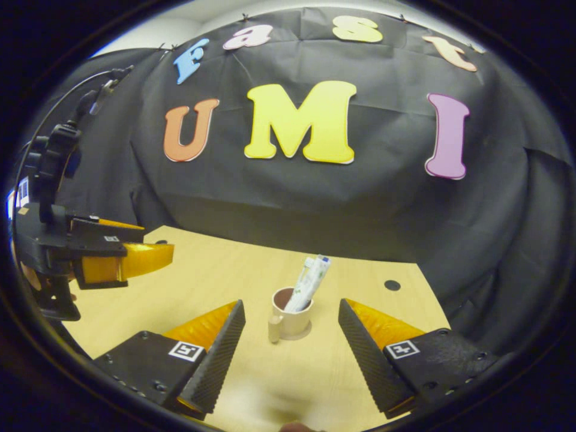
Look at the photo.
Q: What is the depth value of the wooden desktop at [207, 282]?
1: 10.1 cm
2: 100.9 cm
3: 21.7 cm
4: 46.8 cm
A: 4
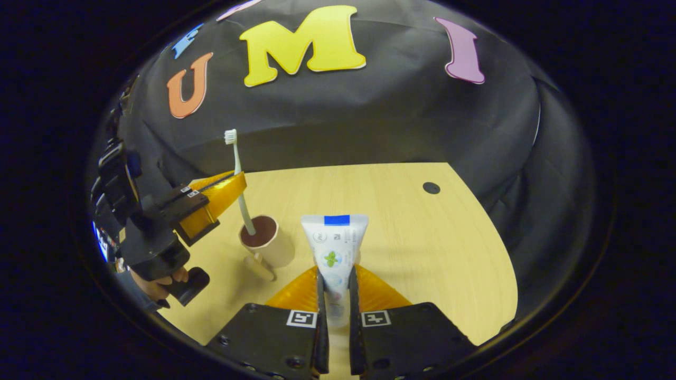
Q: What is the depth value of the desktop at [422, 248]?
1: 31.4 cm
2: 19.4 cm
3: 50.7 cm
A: 1
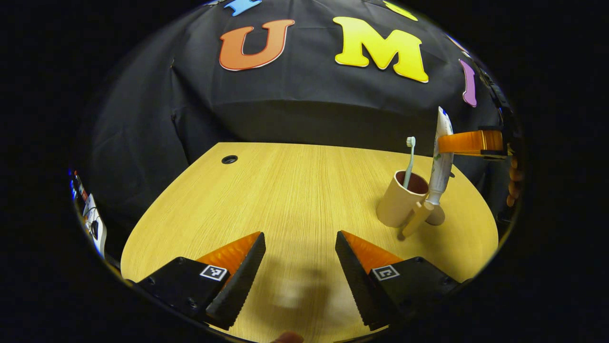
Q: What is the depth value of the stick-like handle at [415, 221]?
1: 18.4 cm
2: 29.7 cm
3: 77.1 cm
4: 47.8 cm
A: 1
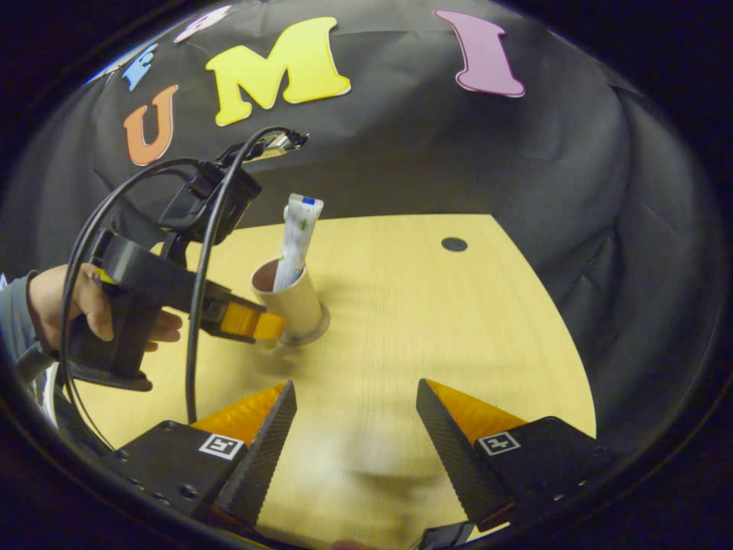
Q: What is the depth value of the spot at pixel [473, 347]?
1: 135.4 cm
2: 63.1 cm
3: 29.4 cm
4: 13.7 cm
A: 3
